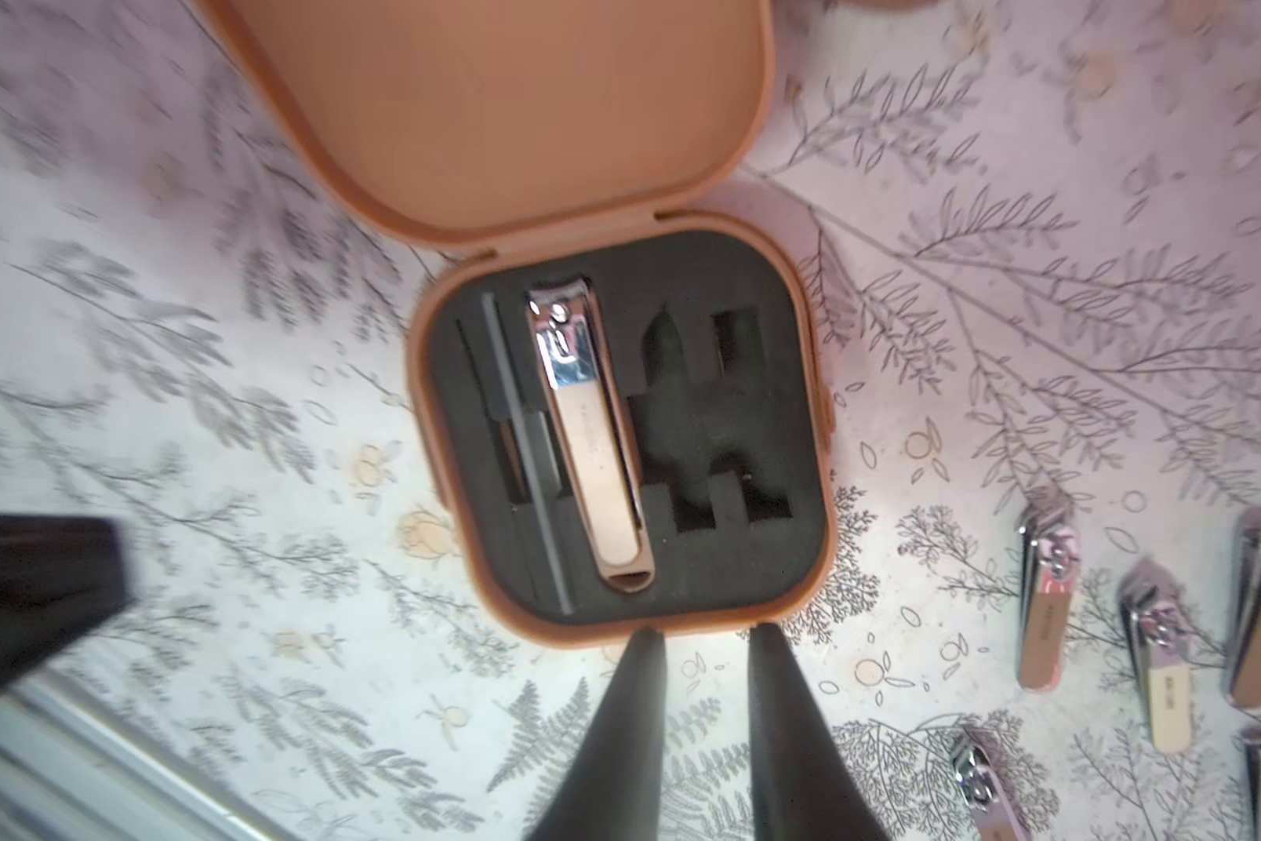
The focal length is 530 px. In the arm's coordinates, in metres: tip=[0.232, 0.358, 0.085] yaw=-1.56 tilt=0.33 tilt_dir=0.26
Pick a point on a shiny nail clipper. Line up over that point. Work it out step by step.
Shiny nail clipper: pixel (589, 414)
Where the gripper would land: (723, 527)
Offset right in the picture ≈ -0.037 m
Offset up in the picture ≈ 0.031 m
Picture right, in the arm's axes = (cos(yaw), sin(yaw)) = (cos(-1.56), sin(-1.56)) = (0.011, -1.000)
Picture up, in the arm's axes = (-sin(yaw), cos(yaw)) = (1.000, 0.011)
Move = offset right · picture right + offset up · picture up = -0.037 · (0.011, -1.000) + 0.031 · (1.000, 0.011) = (0.031, 0.037) m
New position = tip + move = (0.232, 0.358) + (0.031, 0.037) = (0.263, 0.395) m
Length of the move = √(0.031² + 0.037²) = 0.048 m
Already lined up (within 0.02 m)? 0.048 ≥ 0.02, so no
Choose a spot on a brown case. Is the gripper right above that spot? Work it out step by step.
Brown case: pixel (510, 67)
Where the gripper would land: (723, 527)
Offset right in the picture ≈ -0.049 m
Offset up in the picture ≈ 0.109 m
Picture right, in the arm's axes = (cos(yaw), sin(yaw)) = (cos(-1.56), sin(-1.56)) = (0.011, -1.000)
Picture up, in the arm's axes = (-sin(yaw), cos(yaw)) = (1.000, 0.011)
Move = offset right · picture right + offset up · picture up = -0.049 · (0.011, -1.000) + 0.109 · (1.000, 0.011) = (0.108, 0.050) m
New position = tip + move = (0.232, 0.358) + (0.108, 0.050) = (0.340, 0.408) m
Length of the move = √(0.108² + 0.050²) = 0.119 m
Lined up (within 0.02 m)? 0.119 ≥ 0.02, so no
